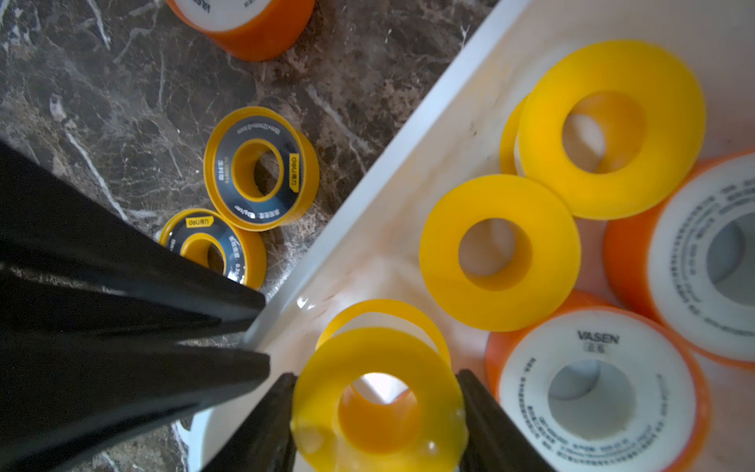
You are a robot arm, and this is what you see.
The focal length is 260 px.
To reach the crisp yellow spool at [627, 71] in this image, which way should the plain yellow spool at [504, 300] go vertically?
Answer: up
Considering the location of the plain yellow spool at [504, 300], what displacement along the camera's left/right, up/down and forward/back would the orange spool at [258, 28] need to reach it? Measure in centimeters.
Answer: 10.5 cm to the right / 11.3 cm down / 1.9 cm back
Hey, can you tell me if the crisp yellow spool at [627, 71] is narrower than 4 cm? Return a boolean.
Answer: false
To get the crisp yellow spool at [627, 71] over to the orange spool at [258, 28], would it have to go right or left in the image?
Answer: left
